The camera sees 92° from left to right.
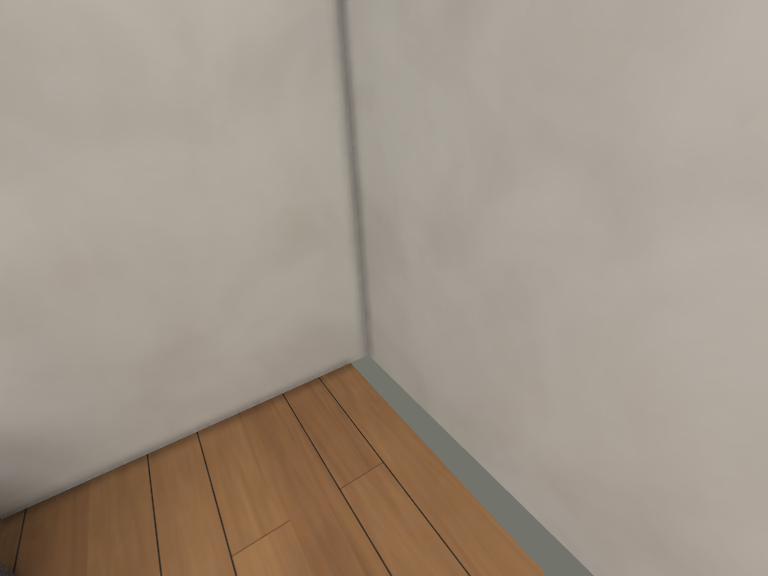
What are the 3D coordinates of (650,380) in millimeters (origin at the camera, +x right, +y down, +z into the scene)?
(378, 131, 525)

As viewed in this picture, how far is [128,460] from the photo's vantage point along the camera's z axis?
1003mm

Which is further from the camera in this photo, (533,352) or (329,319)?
(329,319)

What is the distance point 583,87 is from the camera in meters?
0.484

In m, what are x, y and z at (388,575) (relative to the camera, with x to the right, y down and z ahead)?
(0.009, 0.580, 0.748)

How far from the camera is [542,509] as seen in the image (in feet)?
2.638

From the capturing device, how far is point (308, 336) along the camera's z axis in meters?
1.182

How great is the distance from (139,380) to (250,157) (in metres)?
0.625

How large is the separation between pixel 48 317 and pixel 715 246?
114.9 centimetres

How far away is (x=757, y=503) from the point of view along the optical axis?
0.460 metres

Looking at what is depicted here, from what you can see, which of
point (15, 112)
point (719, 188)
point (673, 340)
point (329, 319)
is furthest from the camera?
point (329, 319)

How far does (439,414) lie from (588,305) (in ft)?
2.001

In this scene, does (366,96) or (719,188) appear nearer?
(719,188)

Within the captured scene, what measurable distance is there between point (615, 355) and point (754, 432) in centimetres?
16.5

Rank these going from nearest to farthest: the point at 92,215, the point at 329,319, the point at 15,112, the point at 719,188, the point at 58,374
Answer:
the point at 719,188 < the point at 15,112 < the point at 92,215 < the point at 58,374 < the point at 329,319

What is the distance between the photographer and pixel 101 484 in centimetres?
95.1

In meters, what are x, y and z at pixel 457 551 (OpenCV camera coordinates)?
(0.155, 0.556, 0.781)

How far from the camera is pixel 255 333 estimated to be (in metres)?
1.072

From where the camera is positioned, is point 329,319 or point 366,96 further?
point 329,319

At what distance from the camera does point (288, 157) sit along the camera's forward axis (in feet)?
3.066

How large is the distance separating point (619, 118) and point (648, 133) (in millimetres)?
40

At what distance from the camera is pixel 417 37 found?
2.295 feet

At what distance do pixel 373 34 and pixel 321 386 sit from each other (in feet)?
3.257
